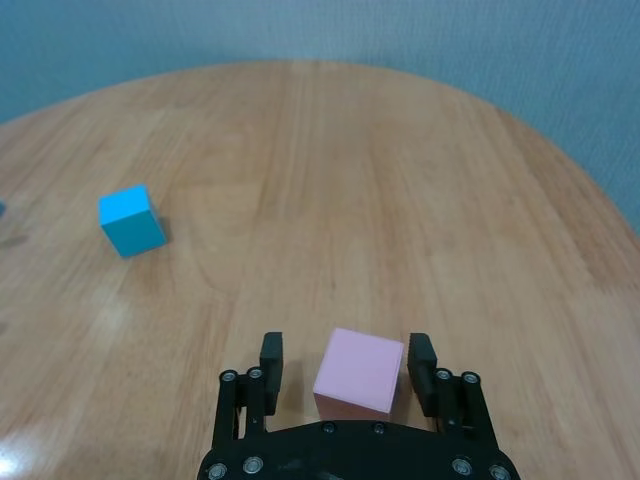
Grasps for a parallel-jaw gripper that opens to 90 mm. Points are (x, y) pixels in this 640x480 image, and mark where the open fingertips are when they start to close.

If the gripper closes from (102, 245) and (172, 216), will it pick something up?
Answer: Yes

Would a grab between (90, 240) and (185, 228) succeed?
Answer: Yes

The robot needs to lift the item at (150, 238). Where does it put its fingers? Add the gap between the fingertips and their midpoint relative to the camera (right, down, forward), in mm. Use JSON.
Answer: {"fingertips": [[98, 243], [177, 215]], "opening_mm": 53, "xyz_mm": [-122, -8, 264]}

